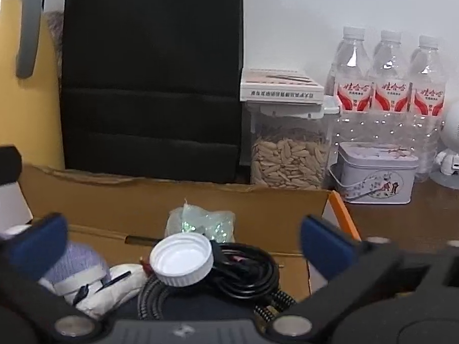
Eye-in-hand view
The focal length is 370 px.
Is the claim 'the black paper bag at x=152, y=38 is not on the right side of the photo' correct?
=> Yes.
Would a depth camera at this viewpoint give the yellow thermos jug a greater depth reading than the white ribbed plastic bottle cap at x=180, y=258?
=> Yes.
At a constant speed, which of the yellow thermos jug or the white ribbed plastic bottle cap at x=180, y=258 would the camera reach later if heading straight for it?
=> The yellow thermos jug.
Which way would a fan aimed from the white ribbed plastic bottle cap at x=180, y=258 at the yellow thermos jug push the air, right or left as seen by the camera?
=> Left.
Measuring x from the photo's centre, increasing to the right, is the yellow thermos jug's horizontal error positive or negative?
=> Negative.
